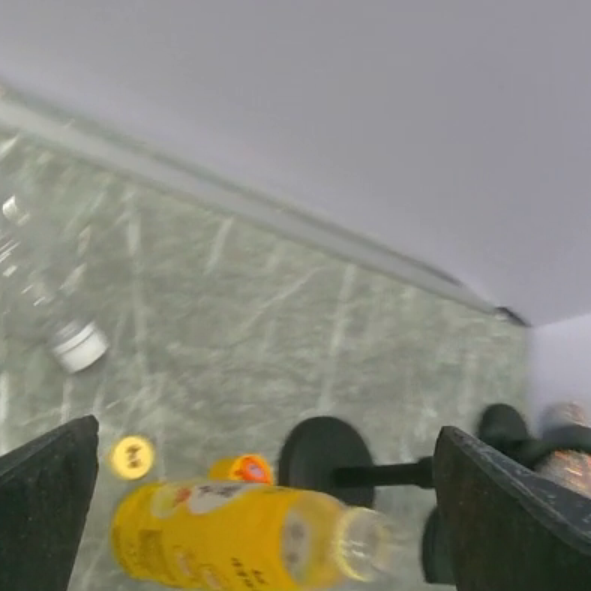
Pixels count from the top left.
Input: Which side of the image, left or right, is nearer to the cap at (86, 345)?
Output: left
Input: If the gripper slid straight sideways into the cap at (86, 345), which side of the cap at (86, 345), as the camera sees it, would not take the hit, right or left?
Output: left
